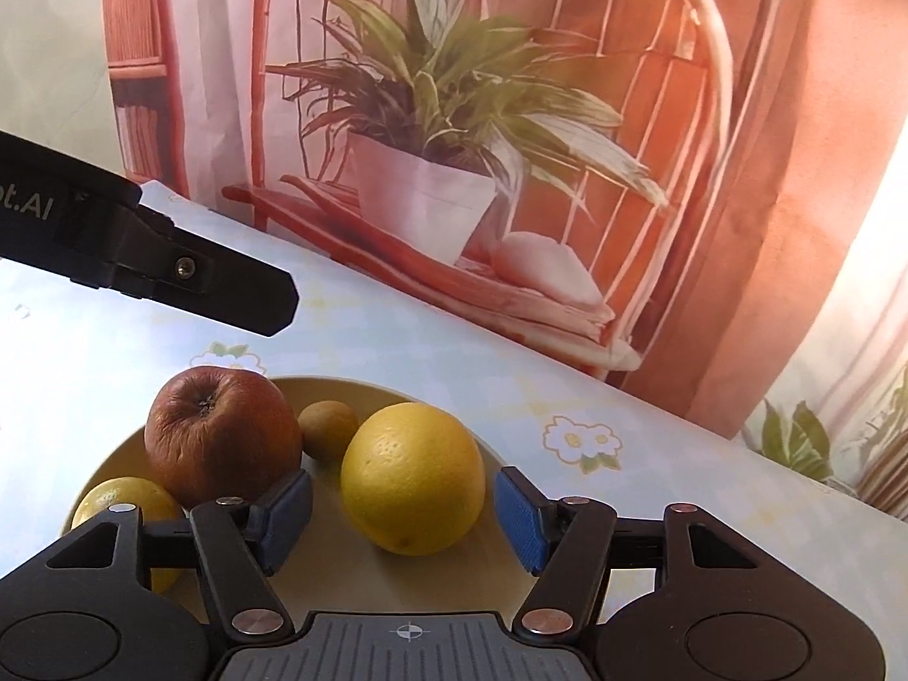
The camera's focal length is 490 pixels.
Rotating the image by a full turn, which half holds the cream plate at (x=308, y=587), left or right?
left
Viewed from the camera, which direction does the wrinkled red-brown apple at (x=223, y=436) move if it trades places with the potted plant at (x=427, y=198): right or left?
right
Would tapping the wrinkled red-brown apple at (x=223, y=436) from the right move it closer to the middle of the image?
no
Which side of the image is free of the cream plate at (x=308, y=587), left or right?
right
